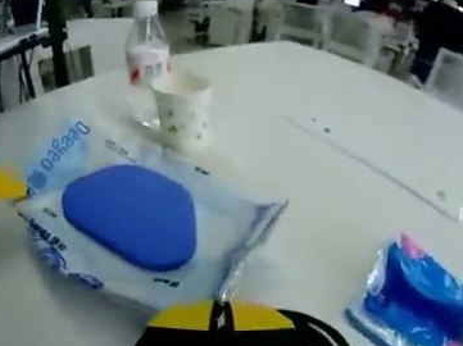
How wide is the cup, for grasping purposes?

approximately 5.8 cm

Which is the more faraway one, the small blue packet at x=404, y=301 or the bottle?

the bottle

